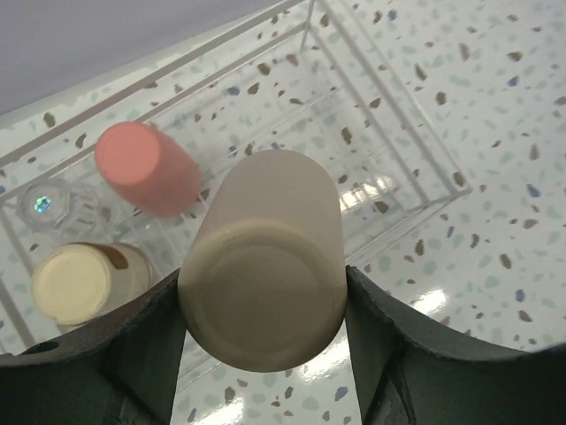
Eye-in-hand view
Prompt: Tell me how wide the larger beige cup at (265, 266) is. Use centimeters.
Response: 5.6 cm

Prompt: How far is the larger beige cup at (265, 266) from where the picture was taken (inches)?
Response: 4.5 in

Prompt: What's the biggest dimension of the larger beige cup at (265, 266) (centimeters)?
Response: 9.8 cm

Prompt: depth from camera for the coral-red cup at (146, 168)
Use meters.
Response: 0.268 m

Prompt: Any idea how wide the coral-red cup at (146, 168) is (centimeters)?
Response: 6.5 cm

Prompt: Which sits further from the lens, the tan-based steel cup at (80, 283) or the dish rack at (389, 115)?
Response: The dish rack

